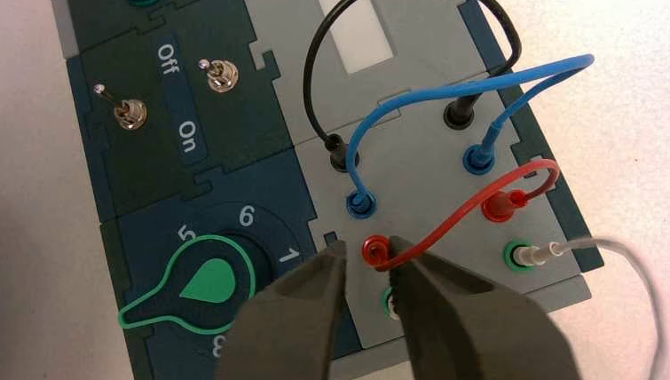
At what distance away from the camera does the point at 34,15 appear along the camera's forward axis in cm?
33.4

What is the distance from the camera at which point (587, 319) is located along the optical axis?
0.230m

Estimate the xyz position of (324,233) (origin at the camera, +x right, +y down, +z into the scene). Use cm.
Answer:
(-0.5, 2.0, 17.8)

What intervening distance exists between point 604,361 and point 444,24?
0.221 meters

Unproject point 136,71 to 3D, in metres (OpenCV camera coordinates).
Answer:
(-0.109, -0.065, 0.207)

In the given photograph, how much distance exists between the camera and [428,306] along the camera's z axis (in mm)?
94

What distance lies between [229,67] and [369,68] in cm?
7.2

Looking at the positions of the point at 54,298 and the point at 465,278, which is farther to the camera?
the point at 54,298

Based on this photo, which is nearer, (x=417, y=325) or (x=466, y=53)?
(x=417, y=325)

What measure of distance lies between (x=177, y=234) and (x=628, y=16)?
1.053ft

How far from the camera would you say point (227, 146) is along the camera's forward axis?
192mm

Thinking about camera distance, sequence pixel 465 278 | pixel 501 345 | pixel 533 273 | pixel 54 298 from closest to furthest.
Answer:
pixel 501 345, pixel 465 278, pixel 533 273, pixel 54 298

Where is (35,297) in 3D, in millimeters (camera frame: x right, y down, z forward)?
(-230, 83, 293)

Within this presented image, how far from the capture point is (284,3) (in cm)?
19.9

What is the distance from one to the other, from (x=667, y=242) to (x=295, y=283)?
0.256m

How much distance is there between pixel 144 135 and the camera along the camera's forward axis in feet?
0.660

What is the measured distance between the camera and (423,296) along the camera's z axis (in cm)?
9.6

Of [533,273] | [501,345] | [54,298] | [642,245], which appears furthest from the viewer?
[54,298]

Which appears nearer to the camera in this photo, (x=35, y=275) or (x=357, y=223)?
(x=357, y=223)

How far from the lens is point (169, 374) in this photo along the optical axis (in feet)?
0.593

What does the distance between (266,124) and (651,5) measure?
0.275 m

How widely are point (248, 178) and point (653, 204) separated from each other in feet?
0.820

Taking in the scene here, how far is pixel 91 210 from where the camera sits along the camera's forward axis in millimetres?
297
